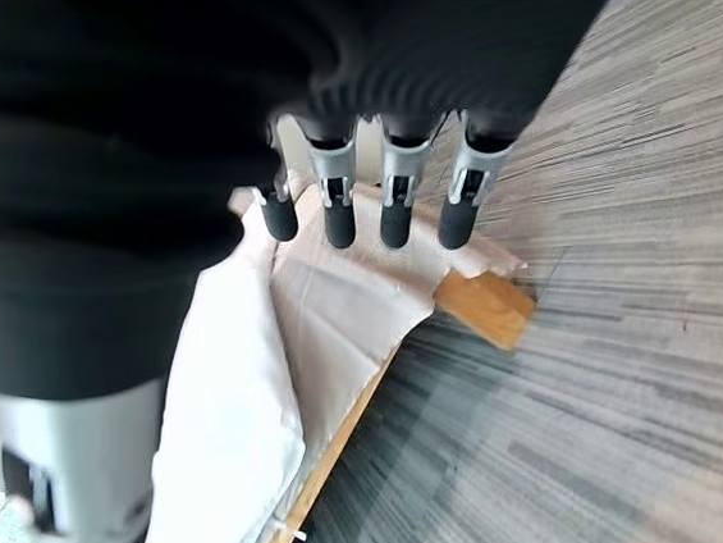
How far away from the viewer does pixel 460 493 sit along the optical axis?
77.9cm

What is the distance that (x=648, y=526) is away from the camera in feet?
1.749

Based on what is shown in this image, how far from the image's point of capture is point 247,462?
626mm

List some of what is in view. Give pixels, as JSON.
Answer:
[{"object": "wooden bed leg", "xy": [483, 305]}]

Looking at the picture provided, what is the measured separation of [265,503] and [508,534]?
416 millimetres

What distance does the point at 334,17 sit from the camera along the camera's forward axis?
0.063 meters

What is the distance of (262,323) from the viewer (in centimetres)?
66.2

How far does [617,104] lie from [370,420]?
106.1cm

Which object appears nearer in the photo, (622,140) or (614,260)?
(614,260)

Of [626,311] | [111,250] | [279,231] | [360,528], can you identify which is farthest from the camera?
[360,528]

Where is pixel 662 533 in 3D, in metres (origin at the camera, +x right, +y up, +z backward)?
(0.397, -0.346, -0.517)

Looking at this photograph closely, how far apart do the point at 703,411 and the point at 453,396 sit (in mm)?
468

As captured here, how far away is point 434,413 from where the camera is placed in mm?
957

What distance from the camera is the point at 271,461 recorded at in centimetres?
62.9

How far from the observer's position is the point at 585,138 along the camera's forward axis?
1112 millimetres

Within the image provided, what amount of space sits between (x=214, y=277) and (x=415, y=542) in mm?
668

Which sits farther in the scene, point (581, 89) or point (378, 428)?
point (581, 89)

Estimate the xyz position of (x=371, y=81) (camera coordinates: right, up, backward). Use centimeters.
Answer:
(0.2, 3.4, -7.5)
